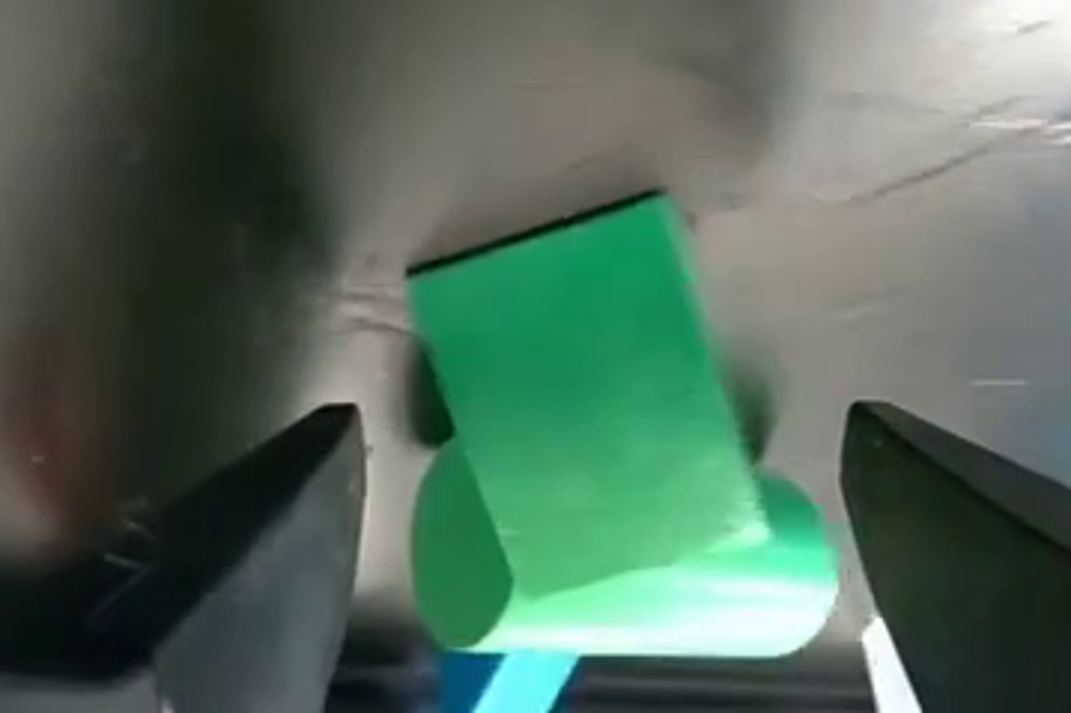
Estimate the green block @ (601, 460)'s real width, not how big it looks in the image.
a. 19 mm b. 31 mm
b
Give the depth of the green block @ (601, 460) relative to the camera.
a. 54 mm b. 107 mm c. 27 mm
b
